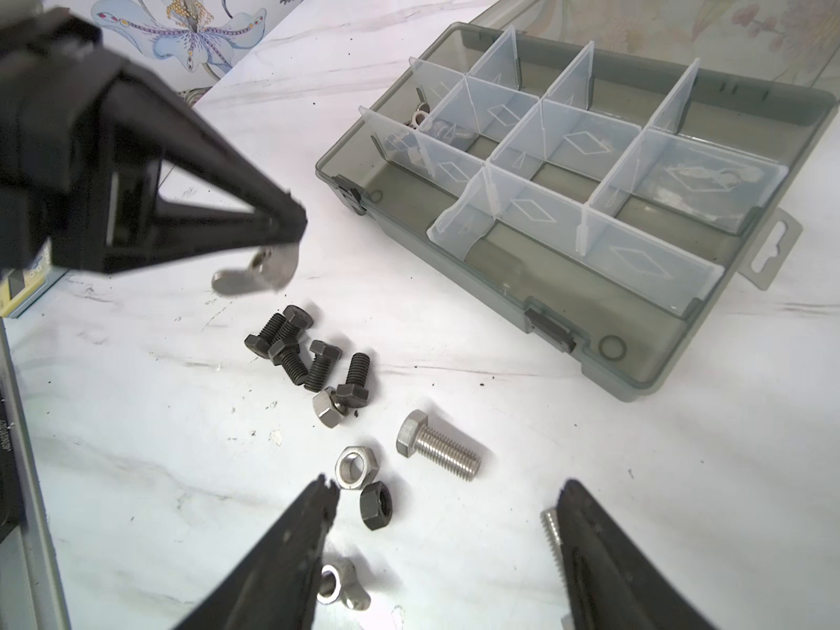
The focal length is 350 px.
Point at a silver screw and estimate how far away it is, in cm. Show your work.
Pixel: (417, 436)
Endpoints: (402, 425), (470, 480)
Apparent size = √((470 - 402)² + (480 - 425)²) = 87 px
True size ≈ 4.9 cm
Distance from the camera = focal length × true size / apparent size = 350 × 4.9 / 87 = 19.7 cm
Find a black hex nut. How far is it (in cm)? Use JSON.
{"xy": [375, 500], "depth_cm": 20.5}
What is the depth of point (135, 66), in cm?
13.3
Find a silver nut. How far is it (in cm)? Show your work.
Pixel: (357, 469)
Endpoints: (335, 467), (378, 469)
Apparent size = √((378 - 335)² + (469 - 467)²) = 43 px
True size ≈ 2.8 cm
Distance from the camera = focal length × true size / apparent size = 350 × 2.8 / 43 = 22.8 cm
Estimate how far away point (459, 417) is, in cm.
23.0
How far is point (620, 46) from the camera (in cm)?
33.1
